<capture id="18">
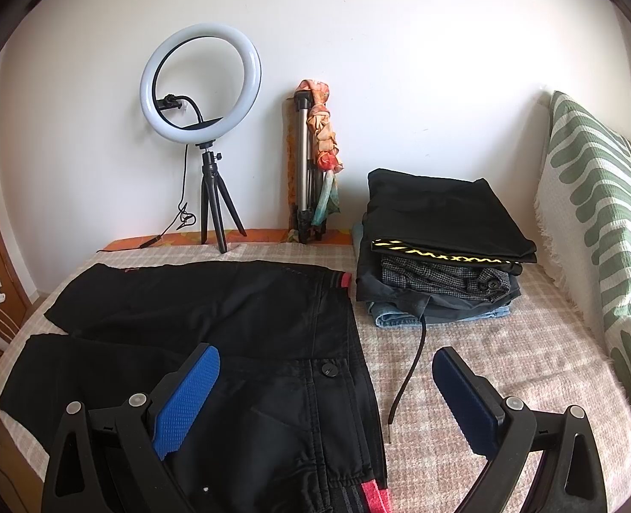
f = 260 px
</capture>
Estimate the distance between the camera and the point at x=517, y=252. I'd say 28.1 cm.
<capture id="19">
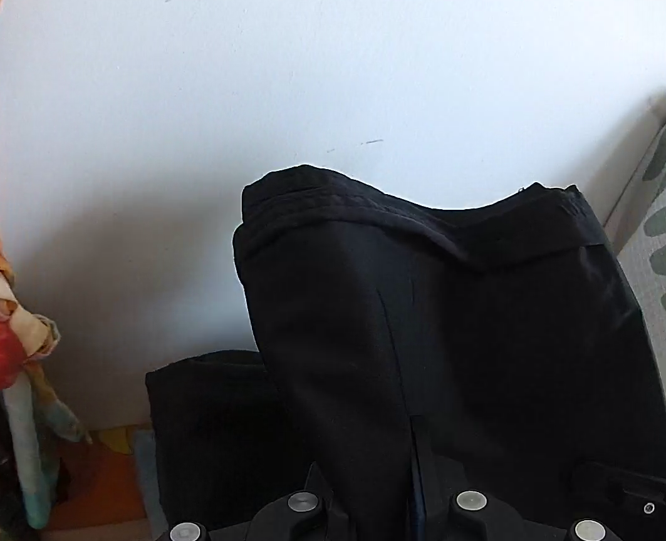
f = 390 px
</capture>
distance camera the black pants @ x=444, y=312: I'd say 14.4 cm.
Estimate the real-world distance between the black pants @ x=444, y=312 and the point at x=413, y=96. About 13.1 cm.
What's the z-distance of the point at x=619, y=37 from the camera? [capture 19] About 20.7 cm.
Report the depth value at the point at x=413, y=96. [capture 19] Around 20.2 cm.
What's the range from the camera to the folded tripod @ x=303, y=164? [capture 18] 46.3 cm from the camera.
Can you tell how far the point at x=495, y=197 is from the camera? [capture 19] Roughly 27.7 cm from the viewpoint.
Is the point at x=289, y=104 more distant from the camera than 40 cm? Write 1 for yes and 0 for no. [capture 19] 0
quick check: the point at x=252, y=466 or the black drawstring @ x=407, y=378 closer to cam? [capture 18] The point at x=252, y=466 is closer.
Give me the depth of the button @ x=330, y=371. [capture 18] 25.5 cm, roughly.
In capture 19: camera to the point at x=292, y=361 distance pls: It's 9.7 cm away.
